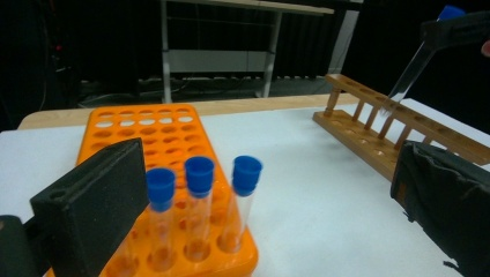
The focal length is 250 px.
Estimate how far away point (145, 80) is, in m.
2.085
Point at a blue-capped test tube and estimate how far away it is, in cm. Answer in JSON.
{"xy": [247, 166], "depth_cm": 14.0}
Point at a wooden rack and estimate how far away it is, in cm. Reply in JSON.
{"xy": [368, 142], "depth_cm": 38.7}
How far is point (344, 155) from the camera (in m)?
0.374
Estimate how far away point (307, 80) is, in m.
2.702
